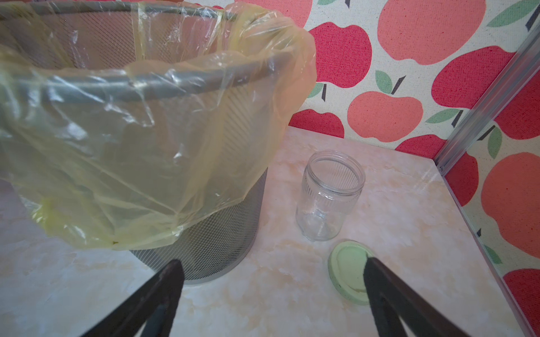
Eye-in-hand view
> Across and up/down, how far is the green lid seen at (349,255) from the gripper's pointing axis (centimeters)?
Right by 12.3 cm, then down by 17.1 cm.
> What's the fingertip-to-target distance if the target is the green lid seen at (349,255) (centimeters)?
25.6 cm.
